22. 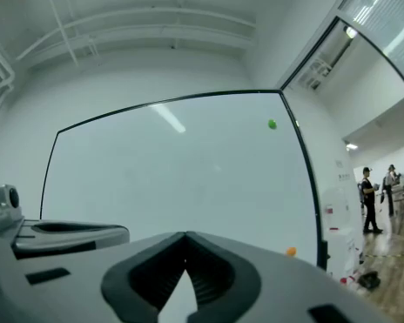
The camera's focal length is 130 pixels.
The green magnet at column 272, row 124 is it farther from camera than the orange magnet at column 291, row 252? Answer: Yep.
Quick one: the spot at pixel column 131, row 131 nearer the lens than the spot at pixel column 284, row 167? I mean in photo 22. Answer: Nope.
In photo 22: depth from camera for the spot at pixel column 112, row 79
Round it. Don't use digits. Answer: One hundred sixteen centimetres.
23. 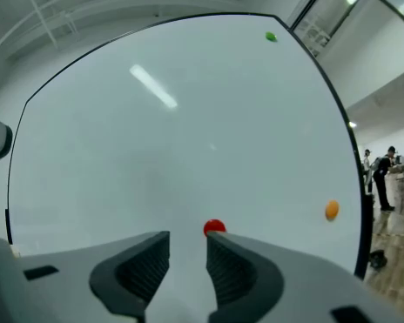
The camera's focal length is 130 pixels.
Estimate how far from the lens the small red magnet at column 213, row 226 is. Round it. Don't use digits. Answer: Seventeen centimetres.
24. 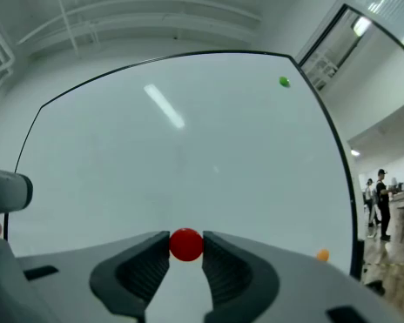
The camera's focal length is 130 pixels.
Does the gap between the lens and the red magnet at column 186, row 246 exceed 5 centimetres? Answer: Yep.
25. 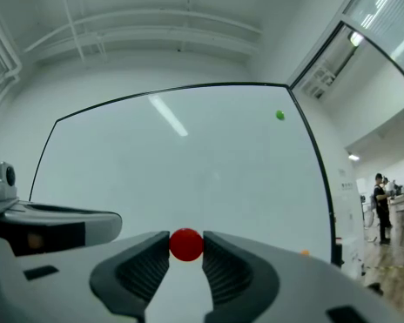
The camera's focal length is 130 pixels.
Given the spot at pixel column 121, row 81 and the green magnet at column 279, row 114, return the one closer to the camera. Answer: The green magnet at column 279, row 114.
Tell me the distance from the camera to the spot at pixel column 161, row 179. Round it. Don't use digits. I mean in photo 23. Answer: Nineteen centimetres.
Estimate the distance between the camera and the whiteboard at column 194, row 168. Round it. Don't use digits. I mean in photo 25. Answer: Thirty-four centimetres.
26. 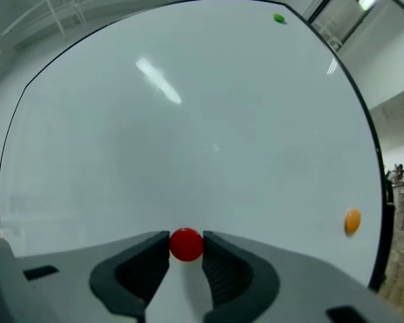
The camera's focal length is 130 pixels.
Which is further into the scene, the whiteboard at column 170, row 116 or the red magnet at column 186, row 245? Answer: The whiteboard.
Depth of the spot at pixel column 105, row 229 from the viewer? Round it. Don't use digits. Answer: Twelve centimetres.
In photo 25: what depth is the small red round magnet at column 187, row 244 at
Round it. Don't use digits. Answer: Ten centimetres.
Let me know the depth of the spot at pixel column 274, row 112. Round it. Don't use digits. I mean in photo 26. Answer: Fourteen centimetres.
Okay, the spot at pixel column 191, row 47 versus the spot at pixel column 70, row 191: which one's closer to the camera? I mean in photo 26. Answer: The spot at pixel column 70, row 191.
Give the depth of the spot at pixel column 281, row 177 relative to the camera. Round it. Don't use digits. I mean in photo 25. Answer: Thirty-two centimetres.
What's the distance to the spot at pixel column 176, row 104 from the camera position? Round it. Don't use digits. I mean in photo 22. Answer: Forty-eight centimetres.
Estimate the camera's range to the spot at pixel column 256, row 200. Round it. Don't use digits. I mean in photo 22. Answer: Thirty-five centimetres.
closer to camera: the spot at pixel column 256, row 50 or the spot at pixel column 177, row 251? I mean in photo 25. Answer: The spot at pixel column 177, row 251.
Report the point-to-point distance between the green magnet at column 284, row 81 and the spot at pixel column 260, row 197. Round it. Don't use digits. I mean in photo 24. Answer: Thirty-one centimetres.
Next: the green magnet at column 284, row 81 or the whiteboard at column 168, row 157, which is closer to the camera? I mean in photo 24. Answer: The whiteboard.
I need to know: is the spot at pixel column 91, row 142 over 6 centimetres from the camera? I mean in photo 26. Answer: Yep.
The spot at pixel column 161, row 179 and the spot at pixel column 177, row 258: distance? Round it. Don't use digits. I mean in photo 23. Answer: Twelve centimetres.
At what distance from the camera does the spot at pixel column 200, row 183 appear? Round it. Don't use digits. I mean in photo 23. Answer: Nineteen centimetres.
